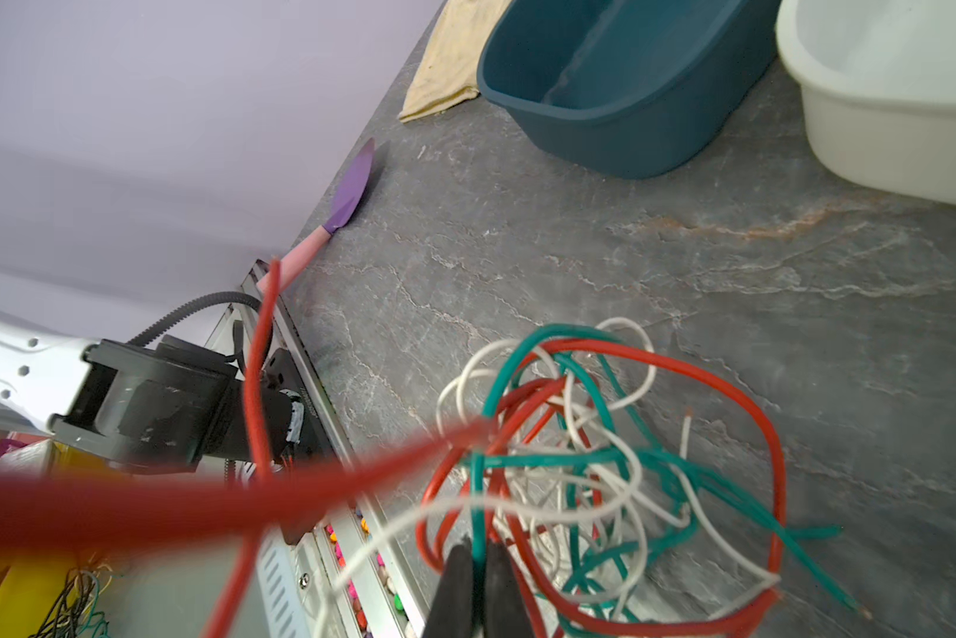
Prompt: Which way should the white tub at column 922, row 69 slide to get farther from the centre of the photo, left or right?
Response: right

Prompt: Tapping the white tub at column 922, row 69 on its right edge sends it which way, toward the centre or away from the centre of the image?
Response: toward the centre

